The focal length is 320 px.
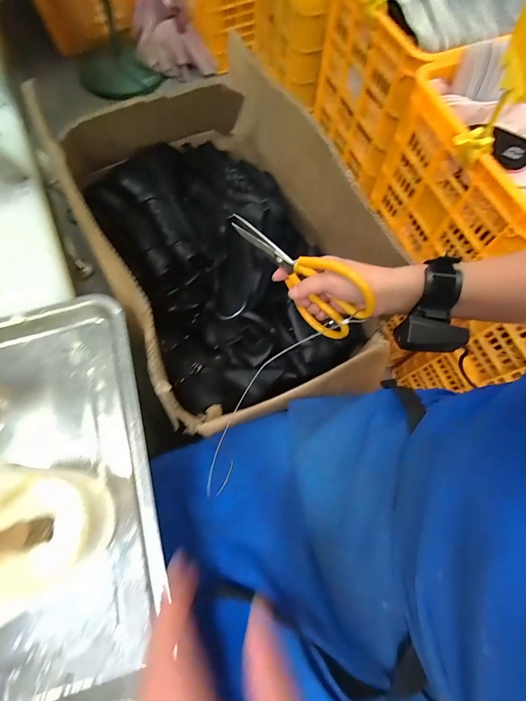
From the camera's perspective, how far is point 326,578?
324 millimetres

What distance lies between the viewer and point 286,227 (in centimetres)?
60.5

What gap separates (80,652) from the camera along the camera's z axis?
0.286m

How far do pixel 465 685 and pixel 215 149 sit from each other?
2.535ft

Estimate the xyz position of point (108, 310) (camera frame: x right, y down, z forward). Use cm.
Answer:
(-18.0, -4.7, 37.2)

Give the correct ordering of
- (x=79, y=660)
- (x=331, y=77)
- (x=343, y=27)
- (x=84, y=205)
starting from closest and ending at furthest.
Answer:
1. (x=79, y=660)
2. (x=84, y=205)
3. (x=343, y=27)
4. (x=331, y=77)

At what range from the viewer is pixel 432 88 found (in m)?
0.628

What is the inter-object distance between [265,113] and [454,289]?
1.509 feet

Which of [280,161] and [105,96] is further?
[105,96]

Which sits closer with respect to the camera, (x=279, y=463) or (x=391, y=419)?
(x=391, y=419)

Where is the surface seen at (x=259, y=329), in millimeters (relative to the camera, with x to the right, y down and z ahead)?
(-8, -43, 650)

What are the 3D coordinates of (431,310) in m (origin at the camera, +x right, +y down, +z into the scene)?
(0.176, -0.042, 0.335)

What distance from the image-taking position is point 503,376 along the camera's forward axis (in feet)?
2.289

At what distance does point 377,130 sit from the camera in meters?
0.793

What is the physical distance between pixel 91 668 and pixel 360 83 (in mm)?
1134

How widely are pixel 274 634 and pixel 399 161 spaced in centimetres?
85.4

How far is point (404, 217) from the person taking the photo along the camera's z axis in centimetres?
78.2

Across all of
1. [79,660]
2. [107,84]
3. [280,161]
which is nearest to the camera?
[79,660]

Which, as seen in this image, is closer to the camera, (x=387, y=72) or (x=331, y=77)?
(x=387, y=72)

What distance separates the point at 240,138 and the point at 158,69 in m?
1.545

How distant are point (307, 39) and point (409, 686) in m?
1.301

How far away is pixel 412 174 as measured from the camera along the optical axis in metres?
0.707

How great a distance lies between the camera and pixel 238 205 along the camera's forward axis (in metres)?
0.569
